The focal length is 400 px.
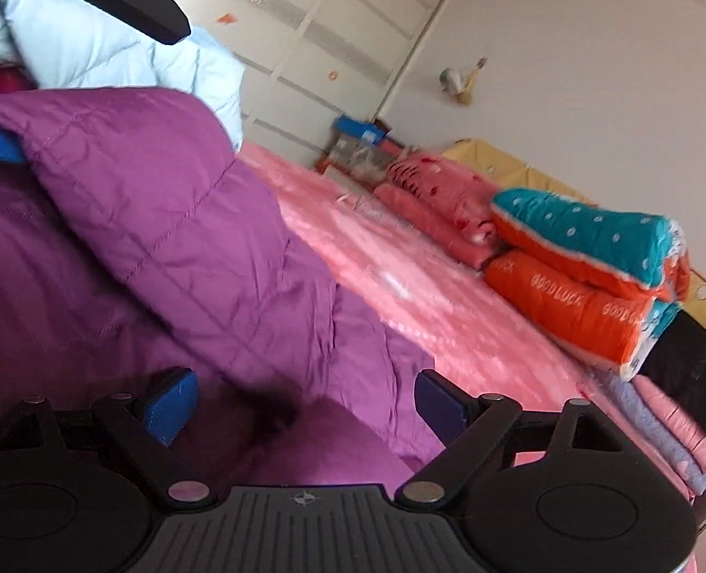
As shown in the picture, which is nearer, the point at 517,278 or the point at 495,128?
the point at 517,278

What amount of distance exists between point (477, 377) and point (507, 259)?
823 millimetres

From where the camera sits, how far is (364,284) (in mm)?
549

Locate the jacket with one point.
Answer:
[142,217]

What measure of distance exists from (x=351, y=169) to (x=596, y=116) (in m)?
1.306

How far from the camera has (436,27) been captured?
89.15 inches

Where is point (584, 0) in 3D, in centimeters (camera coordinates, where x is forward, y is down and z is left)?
(151.6, -156.2, -133.1)

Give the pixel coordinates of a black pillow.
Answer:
(687,368)

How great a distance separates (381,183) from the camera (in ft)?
5.474

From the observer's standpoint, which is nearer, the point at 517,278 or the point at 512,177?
the point at 517,278

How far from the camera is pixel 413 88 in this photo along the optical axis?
233.3 centimetres

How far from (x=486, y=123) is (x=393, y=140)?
1.929 ft

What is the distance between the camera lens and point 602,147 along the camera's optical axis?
1477mm

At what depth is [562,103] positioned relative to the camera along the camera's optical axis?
1.632 m

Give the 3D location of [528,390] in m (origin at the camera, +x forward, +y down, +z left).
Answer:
(0.589, 0.167, -0.287)

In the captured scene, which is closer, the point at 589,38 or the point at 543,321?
the point at 543,321

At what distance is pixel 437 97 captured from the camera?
7.184 ft

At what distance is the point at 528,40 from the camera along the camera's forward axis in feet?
5.862

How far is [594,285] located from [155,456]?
116.4 centimetres
